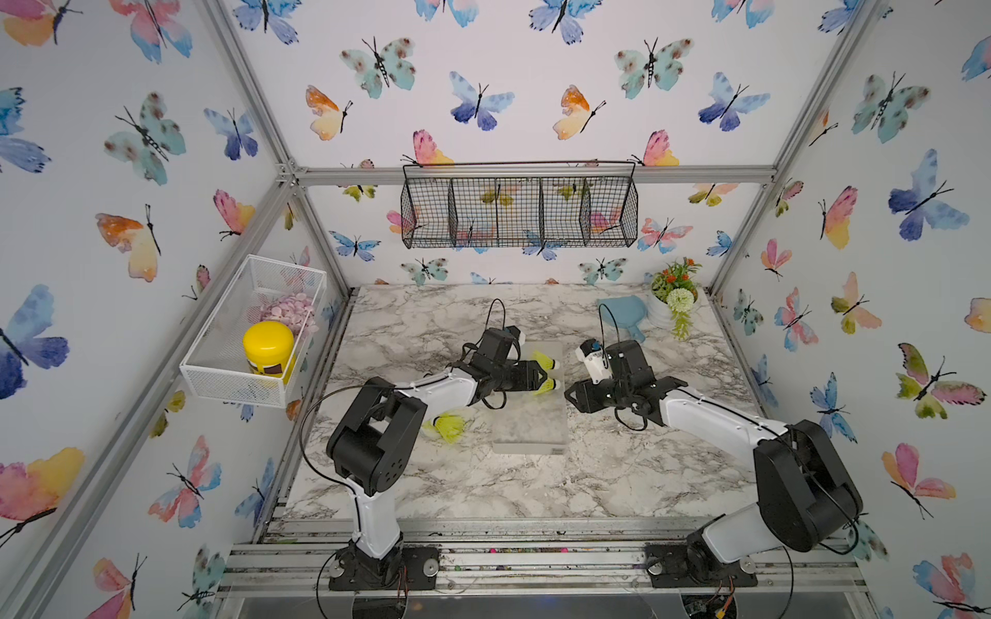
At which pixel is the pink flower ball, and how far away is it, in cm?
(297, 311), 70.5 cm
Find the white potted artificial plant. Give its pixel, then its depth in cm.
(674, 291), 101.5 cm
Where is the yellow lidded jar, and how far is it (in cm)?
(269, 346), 64.1 cm
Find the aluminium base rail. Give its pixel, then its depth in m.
(488, 555), 0.781 m
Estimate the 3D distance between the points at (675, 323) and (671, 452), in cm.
33.4
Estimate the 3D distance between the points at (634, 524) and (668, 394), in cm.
36.3
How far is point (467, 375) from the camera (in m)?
0.697
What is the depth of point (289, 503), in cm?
83.6
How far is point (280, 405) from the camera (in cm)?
68.1
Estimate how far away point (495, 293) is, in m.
1.235
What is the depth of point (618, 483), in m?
0.862
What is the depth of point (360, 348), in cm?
109.7
